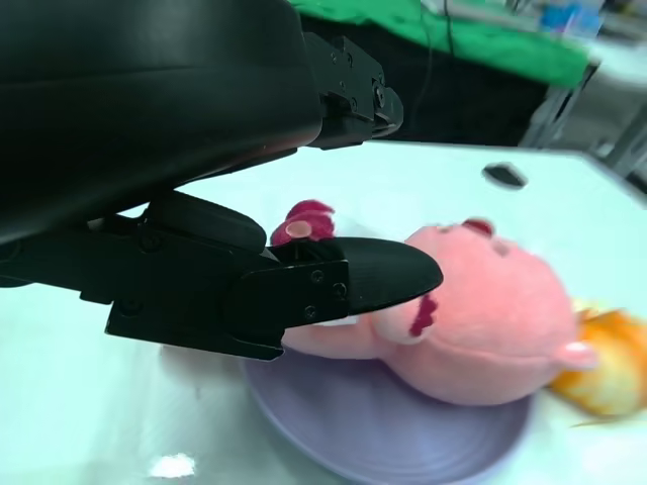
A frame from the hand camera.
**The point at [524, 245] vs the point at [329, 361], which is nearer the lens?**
the point at [329, 361]

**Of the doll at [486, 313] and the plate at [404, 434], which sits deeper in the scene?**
the plate

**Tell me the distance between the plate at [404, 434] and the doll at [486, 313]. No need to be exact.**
103 millimetres

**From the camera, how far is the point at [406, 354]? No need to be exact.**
211 millimetres

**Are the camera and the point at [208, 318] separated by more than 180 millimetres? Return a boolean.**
false

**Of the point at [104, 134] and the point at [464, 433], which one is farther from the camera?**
the point at [464, 433]

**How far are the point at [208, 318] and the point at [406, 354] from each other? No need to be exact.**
140 millimetres

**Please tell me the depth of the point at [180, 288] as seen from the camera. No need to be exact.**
92 millimetres

